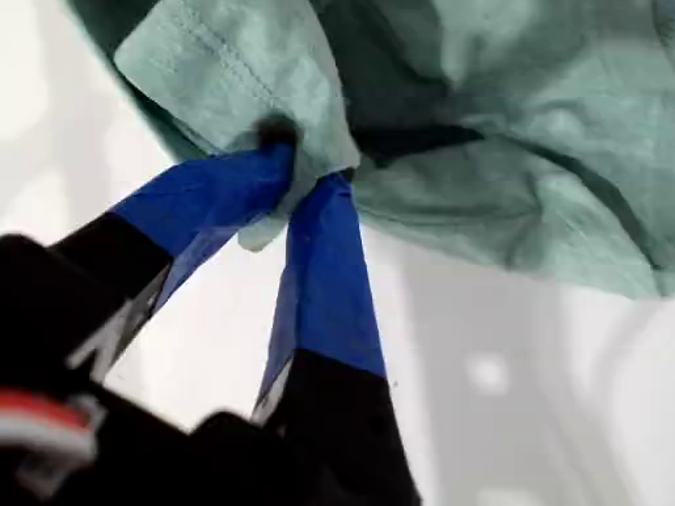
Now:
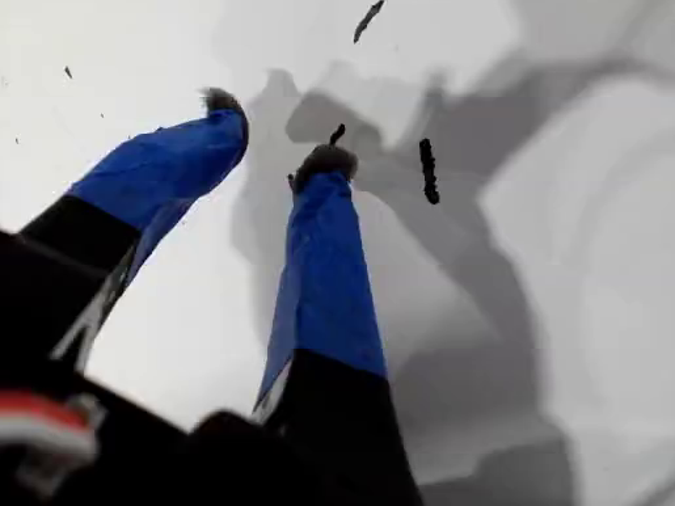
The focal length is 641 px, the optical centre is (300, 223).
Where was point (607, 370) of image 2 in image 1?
out of view
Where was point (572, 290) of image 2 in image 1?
out of view
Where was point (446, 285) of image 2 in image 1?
out of view
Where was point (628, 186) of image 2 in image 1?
out of view
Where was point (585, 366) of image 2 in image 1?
out of view
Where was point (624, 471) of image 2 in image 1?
out of view
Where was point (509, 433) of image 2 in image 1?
out of view
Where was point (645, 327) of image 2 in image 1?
out of view
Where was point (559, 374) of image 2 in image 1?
out of view
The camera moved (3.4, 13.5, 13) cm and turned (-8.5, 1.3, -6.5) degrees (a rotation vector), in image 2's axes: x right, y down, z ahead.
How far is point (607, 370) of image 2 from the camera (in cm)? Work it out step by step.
Same point in image 1: out of view, so can't triangulate
Depth by eye ≈ 16.8 cm
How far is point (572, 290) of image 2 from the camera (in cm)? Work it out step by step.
Same point in image 1: out of view, so can't triangulate
Depth by eye ≈ 16.7 cm
